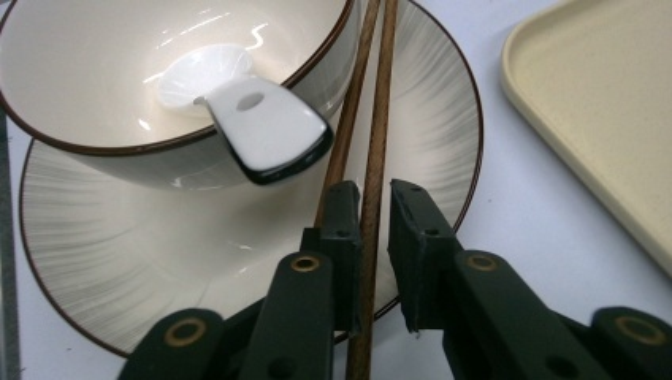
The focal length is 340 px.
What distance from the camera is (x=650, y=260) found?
0.125 metres

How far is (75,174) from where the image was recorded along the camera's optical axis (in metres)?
0.149

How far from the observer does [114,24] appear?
0.435ft

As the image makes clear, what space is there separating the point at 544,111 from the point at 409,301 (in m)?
0.121

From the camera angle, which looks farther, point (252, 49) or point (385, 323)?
point (252, 49)

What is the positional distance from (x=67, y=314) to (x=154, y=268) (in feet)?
0.100

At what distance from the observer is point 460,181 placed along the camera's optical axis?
0.118m

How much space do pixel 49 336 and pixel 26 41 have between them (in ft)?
0.371

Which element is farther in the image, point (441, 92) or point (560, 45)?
point (560, 45)

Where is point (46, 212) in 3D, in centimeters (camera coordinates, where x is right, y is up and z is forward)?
(-11.4, -0.9, 13.4)

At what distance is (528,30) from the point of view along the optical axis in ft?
0.526

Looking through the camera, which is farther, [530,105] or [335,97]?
[530,105]

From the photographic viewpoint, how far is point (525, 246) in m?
0.132

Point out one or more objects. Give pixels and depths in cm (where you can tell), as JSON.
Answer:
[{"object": "bowl", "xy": [95, 72], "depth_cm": 12.9}, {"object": "chopsticks", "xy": [379, 95]}, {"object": "plate", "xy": [119, 268], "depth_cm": 13.4}]

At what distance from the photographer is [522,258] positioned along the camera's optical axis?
0.130 meters

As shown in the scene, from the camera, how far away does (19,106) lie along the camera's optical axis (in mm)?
96

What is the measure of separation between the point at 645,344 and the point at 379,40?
0.142 meters

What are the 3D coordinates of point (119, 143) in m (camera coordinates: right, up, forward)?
(-0.080, 0.017, 0.126)
